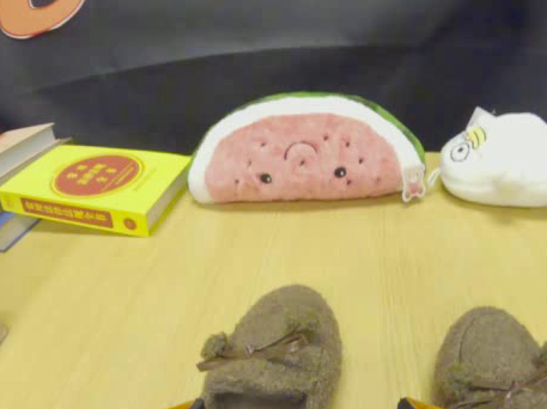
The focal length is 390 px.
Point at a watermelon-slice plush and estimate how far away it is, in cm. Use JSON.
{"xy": [303, 146], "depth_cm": 43.4}
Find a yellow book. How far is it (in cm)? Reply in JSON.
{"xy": [101, 188], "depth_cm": 45.2}
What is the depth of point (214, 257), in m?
0.39
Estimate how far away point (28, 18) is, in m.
0.56
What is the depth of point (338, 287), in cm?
34.5
